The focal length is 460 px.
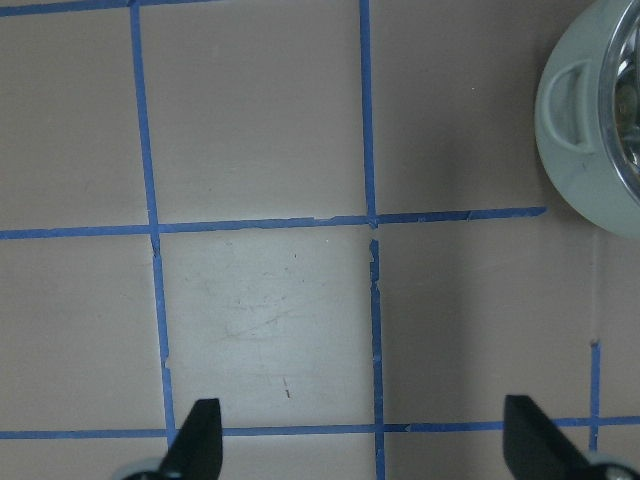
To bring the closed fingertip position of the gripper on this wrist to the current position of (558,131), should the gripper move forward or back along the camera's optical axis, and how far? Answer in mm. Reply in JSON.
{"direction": "forward", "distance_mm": 244}

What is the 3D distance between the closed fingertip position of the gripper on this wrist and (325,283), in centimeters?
34.9

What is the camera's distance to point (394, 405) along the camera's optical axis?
0.524 m

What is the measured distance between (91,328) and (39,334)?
0.062m

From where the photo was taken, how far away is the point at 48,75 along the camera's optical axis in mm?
494

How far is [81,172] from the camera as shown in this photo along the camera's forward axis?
506mm

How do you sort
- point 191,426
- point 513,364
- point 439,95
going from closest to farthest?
point 191,426 → point 439,95 → point 513,364

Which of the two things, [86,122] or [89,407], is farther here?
[89,407]

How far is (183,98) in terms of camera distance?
0.492 metres

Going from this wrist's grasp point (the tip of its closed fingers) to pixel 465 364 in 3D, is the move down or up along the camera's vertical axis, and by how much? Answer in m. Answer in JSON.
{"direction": "down", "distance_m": 0.082}

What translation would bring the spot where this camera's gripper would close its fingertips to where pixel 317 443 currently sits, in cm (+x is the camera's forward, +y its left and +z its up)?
(37.3, 2.0, -17.7)

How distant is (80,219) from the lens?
51.2 centimetres

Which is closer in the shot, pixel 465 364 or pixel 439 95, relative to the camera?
pixel 439 95

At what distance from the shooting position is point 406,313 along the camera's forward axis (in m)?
0.511

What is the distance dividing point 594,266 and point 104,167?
542mm

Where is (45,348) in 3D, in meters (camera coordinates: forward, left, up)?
(0.532, 0.322, -0.126)

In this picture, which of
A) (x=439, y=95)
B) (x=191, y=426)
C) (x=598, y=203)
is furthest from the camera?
(x=439, y=95)

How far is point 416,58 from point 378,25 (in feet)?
0.169

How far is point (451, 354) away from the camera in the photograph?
0.515m

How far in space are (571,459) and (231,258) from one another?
433 mm

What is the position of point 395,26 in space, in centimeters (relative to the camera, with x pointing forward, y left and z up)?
(47.5, -7.3, 21.8)

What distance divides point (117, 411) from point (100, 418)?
23 mm

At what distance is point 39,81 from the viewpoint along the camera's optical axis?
0.495 m

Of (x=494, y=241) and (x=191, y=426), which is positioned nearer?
(x=191, y=426)

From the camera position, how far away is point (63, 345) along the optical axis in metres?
0.530

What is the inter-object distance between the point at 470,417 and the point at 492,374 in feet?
0.183

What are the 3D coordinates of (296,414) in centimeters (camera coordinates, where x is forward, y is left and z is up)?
(53.0, 3.2, -20.1)
